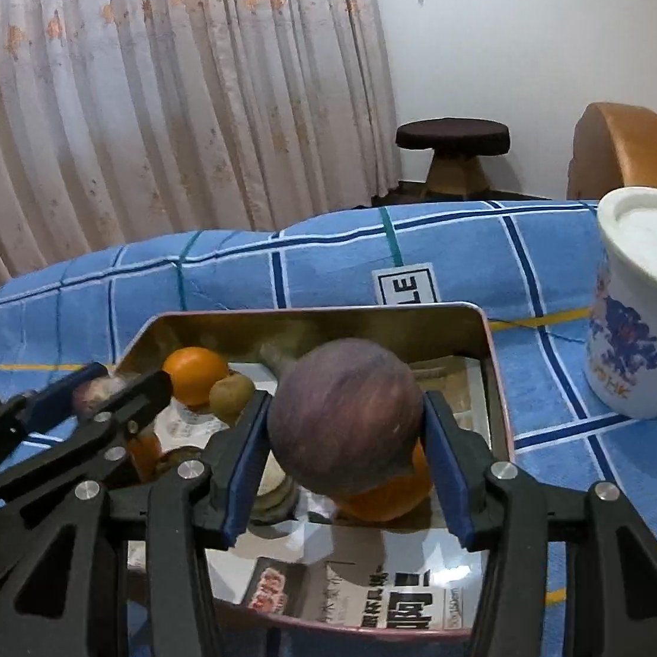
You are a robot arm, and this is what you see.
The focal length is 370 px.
Tell me the width of the round purple fruit near 345,416 in the real world. Roughly is fine.

That'd be about 5 cm.

